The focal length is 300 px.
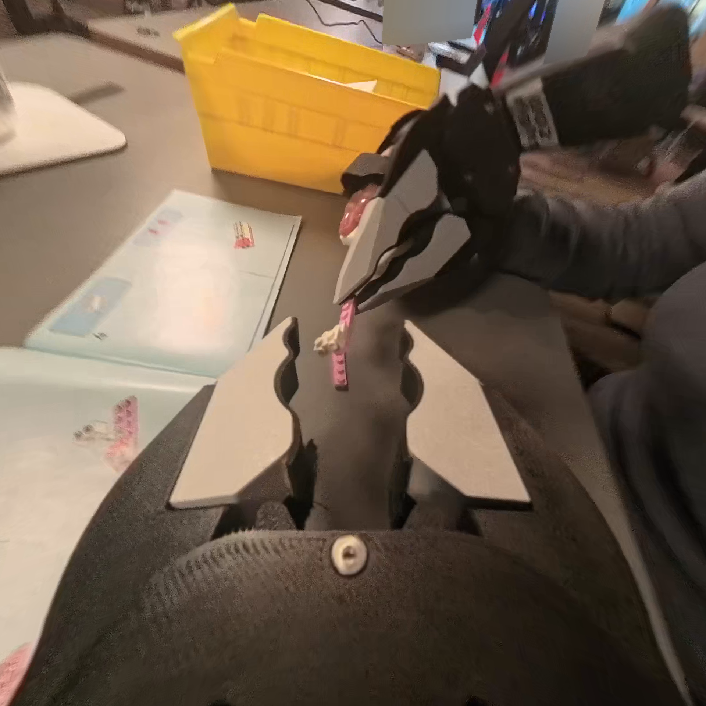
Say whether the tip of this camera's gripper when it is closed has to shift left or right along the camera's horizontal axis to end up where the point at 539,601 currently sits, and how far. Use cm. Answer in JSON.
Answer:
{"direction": "right", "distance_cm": 2.8}

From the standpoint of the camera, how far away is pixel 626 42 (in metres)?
0.117

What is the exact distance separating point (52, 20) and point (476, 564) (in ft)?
10.616

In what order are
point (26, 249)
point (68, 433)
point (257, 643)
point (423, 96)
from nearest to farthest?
point (257, 643)
point (68, 433)
point (26, 249)
point (423, 96)

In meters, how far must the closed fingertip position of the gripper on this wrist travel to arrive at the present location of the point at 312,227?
0.194

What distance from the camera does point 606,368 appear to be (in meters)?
0.398

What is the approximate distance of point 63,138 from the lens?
29.3 centimetres

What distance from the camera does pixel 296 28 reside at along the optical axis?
14.44 inches

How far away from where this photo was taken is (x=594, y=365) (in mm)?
390

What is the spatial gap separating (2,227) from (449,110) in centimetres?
32.2

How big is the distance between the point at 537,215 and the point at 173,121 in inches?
17.32

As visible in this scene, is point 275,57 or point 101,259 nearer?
point 101,259

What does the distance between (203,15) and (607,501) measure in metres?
1.097

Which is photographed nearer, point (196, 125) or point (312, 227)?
point (312, 227)

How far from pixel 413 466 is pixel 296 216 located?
0.982 feet

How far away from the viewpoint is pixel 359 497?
16.4 cm

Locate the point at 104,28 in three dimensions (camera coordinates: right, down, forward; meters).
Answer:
(-0.401, -0.524, 0.478)

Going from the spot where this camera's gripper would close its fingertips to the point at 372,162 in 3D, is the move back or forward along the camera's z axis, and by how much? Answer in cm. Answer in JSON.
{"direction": "forward", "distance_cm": 3.4}

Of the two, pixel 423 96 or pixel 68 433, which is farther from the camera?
pixel 423 96

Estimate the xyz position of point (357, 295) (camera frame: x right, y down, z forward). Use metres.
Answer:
(0.003, -0.036, 0.182)

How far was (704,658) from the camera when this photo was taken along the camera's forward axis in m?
0.184

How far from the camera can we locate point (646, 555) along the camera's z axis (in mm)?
213

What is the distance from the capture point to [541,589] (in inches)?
1.82

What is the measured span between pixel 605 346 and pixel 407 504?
69.7cm

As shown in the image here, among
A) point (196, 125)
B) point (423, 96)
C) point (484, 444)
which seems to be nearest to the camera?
point (484, 444)

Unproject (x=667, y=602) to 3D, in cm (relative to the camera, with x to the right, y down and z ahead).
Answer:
(21.2, 16.8, 20.0)

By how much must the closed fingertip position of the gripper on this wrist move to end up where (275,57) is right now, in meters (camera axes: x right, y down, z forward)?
(-0.101, -0.371, 0.235)
